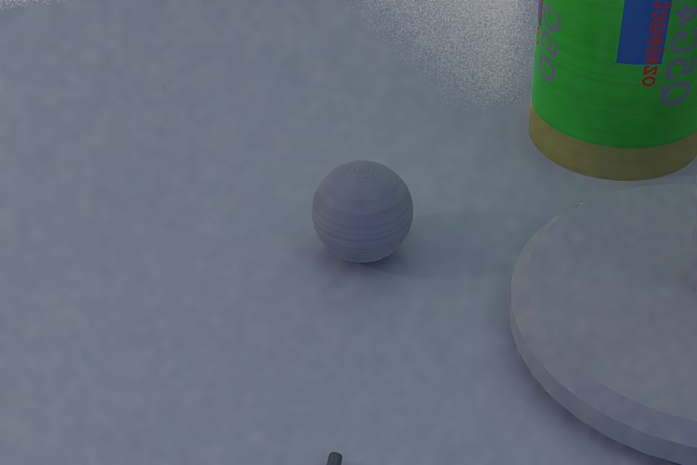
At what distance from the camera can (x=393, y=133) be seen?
458 mm

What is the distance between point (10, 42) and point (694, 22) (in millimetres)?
317

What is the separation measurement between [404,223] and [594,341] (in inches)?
3.13

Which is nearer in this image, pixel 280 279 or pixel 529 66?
pixel 280 279

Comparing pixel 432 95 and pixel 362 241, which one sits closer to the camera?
pixel 362 241

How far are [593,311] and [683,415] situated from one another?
47 millimetres

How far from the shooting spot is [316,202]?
14.96 inches

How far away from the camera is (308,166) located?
1.447ft

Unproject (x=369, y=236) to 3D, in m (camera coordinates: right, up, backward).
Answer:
(0.007, -0.001, -0.372)

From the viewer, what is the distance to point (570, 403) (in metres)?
0.33

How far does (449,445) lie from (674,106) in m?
0.16

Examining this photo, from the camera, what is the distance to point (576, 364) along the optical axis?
0.33 metres

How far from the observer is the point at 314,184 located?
1.416 feet

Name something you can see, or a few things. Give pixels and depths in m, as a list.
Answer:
- ball (362, 211): 0.369 m

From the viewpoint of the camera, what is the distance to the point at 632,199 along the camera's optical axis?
15.27 inches

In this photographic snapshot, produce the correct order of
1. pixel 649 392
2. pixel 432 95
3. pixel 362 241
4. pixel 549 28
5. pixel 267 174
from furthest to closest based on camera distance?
pixel 432 95, pixel 267 174, pixel 549 28, pixel 362 241, pixel 649 392

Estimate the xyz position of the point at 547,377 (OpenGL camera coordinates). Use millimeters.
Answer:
(60, -43, -332)

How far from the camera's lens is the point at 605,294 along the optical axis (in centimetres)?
34.9
